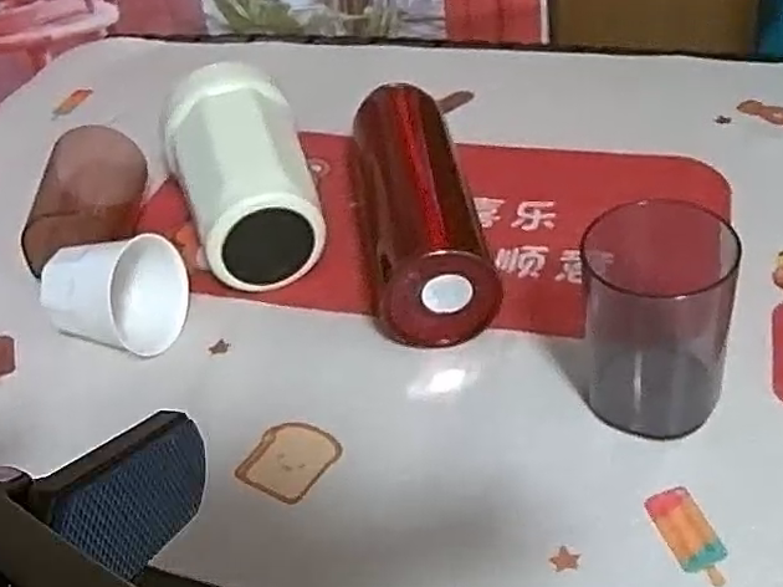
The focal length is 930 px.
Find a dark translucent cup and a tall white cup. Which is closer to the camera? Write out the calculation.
Dark translucent cup: at (661, 318), depth ≈ 37.0 cm
Tall white cup: at (241, 190), depth ≈ 48.6 cm
Comparison: 37.0 < 48.6
Closer: dark translucent cup
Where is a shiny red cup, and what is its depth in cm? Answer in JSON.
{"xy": [421, 215], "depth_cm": 48.9}
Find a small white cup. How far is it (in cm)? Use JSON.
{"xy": [117, 294], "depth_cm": 45.3}
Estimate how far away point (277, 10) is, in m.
1.00
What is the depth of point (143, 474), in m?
0.11
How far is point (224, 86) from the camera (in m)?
0.55
